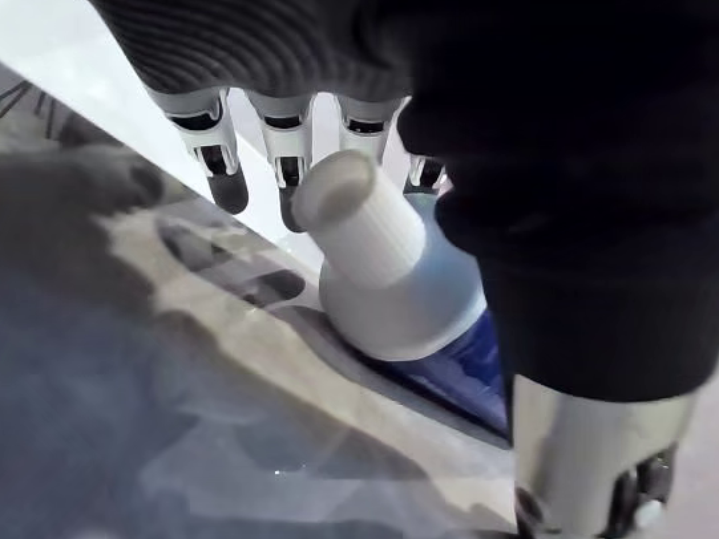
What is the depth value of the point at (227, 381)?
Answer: ~8.0 centimetres
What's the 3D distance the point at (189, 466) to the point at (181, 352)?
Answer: ~2.2 centimetres
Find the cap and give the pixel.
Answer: (363, 235)
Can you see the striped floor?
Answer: no
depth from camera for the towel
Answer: can't see any towel
